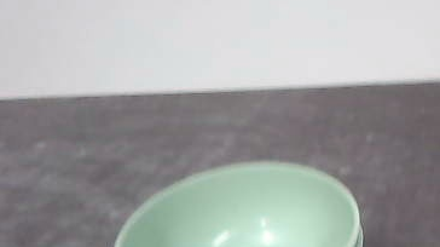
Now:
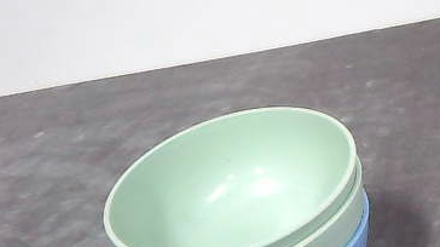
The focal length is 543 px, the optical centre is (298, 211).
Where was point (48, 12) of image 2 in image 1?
[64, 26]
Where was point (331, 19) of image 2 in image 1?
[338, 69]
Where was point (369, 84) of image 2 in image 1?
[369, 137]
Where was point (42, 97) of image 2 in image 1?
[46, 106]
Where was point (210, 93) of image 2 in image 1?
[215, 126]
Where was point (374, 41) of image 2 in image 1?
[377, 95]
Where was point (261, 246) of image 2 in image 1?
out of view
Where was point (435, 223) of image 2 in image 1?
out of view
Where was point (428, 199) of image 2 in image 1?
out of view
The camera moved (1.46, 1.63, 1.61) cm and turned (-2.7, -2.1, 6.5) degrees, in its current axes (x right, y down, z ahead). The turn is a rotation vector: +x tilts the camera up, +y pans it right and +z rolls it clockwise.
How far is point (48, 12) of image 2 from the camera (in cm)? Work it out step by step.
Same point in image 1: (64, 26)
Lens distortion: small
Corrected for the turn = (64, 26) rotated by (2.7, 2.1, -6.5) degrees = (63, 27)
Disparity in x = 63 - 48 = 15 px
Pixels from centre = 63 - 298 = -235 px
Depth = (focal length · move right - pixels from centre · move ahead) / disparity = (543 · 1.46 - (-235) · 1.61) / 15 = (792.78 - (-378.35)) / 15 = 1171.13 / 15 = 78.1 cm
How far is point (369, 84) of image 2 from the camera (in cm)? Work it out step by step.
Same point in image 1: (369, 137)
Lens distortion: small
Corrected for the turn = (369, 137) rotated by (2.7, 2.1, -6.5) degrees = (380, 102)
Disparity in y = 102 - 84 = 18 px
Pixels from centre = 102 - 211 = -109 px
Depth = (focal length · move down - pixels from centre · move ahead) / disparity = (543 · 1.63 - (-109) · 1.61) / 18 = (885.09 - (-175.49)) / 18 = 1060.58 / 18 = 58.9 cm
